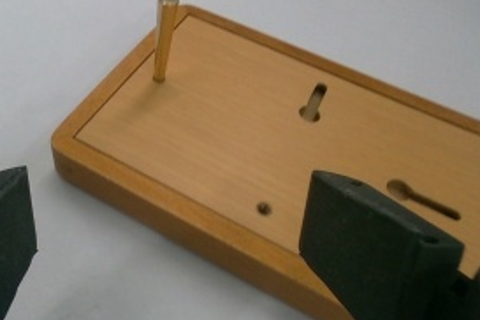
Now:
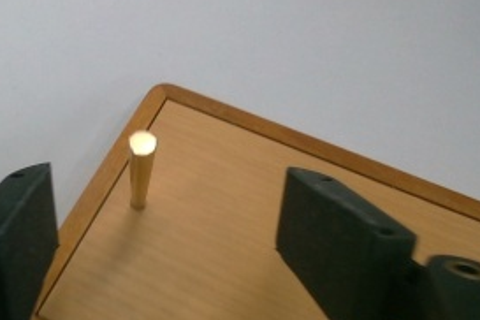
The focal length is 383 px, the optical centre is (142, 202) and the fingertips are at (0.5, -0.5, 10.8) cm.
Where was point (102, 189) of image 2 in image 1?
[131, 66]
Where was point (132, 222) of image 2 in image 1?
[153, 89]
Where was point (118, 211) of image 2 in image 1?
[142, 81]
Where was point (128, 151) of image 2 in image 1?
[153, 44]
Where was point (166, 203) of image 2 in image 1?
[183, 80]
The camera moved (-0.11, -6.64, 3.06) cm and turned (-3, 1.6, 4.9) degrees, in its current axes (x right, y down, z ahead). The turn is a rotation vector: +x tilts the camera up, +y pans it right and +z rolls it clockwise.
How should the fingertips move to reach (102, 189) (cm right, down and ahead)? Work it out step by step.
Same point in image 1: (131, 66)
Lens distortion: small
With the camera's turn undone = (131, 66) rotated by (3, -1.6, -4.9) degrees = (107, 45)
Parallax in y = 45 - 189 = -144 px
Pixels from centre = 45 - 202 = -157 px
Depth = (focal length * move down - pixels from centre * move ahead) / parallax = (383 * (-6.64) - (-157) * 3.06) / (-144) = (-2543.12 - (-480.42)) / (-144) = -2062.7 / (-144) = 14.3 cm
Right of the camera = (x - centre x) * depth / focal length = (102 - 142) * 14.3 / 383 = -1.5 cm
Down from the camera = (y - centre y) * depth / focal length = (189 - 202) * 14.3 / 383 = -0.5 cm
Offset = (right, down, depth) - fingertips = (-1.5, -0.5, 14.3) - (0.5, -0.5, 10.8) = (-2.0, 0.0, 3.5) cm
Between the fingers? no
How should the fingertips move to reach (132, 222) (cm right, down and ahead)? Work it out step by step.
Same point in image 1: (153, 89)
Lens distortion: small
With the camera's turn undone = (153, 89) rotated by (3, -1.6, -4.9) degrees = (132, 67)
Parallax in y = 67 - 222 = -155 px
Pixels from centre = 67 - 202 = -135 px
Depth = (focal length * move down - pixels from centre * move ahead) / parallax = (383 * (-6.64) - (-135) * 3.06) / (-155) = (-2543.12 - (-413.1)) / (-155) = -2130.02 / (-155) = 13.7 cm
Right of the camera = (x - centre x) * depth / focal length = (132 - 142) * 13.7 / 383 = -0.4 cm
Down from the camera = (y - centre y) * depth / focal length = (222 - 202) * 13.7 / 383 = 0.7 cm
Offset = (right, down, depth) - fingertips = (-0.4, 0.7, 13.7) - (0.5, -0.5, 10.8) = (-0.9, 1.2, 2.9) cm
Between the fingers? no
